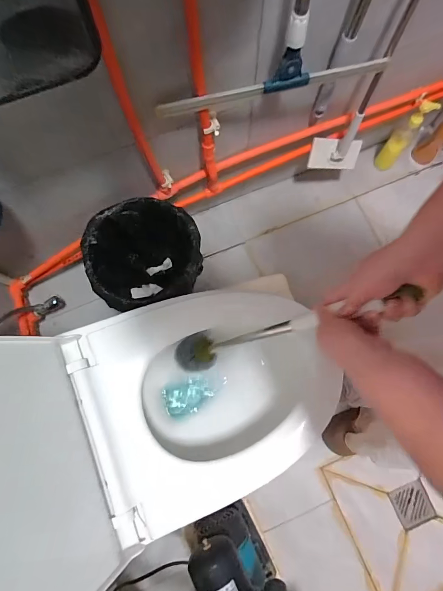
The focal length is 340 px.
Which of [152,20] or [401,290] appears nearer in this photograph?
[401,290]

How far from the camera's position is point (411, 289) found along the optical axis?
0.350m

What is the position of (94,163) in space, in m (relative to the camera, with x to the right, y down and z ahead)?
(-0.275, -0.285, 0.744)

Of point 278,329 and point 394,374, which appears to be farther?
point 278,329

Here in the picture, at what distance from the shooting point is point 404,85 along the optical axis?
36.71 inches

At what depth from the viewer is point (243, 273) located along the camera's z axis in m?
1.085

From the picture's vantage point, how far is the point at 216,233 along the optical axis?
111.2 centimetres

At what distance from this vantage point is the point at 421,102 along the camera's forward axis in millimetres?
965

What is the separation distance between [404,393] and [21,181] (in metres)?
0.787

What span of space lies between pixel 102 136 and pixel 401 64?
0.739 m

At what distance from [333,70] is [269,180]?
1.505ft

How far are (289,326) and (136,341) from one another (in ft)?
0.946

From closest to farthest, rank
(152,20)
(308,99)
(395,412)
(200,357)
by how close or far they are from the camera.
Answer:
(395,412) < (152,20) < (200,357) < (308,99)

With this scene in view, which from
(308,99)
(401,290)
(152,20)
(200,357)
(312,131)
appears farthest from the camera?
(312,131)

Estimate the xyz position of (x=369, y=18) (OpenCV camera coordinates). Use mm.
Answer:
(270, -505, 630)

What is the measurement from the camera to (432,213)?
322mm

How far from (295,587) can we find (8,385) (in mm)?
933

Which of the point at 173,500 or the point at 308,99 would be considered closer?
the point at 173,500

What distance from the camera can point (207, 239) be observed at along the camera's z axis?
110.0cm

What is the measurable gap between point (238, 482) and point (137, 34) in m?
0.725

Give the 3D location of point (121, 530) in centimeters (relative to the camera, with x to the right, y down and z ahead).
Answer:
(-15.9, 37.6, 52.9)

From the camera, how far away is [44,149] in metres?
0.668

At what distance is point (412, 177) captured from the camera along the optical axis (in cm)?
113.0
